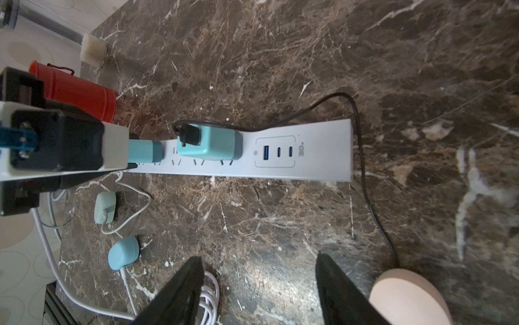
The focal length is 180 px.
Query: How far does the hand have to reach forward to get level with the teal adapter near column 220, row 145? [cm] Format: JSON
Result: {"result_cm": 7.9}
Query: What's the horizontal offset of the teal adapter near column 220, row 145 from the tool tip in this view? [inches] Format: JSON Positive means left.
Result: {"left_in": 1.3}
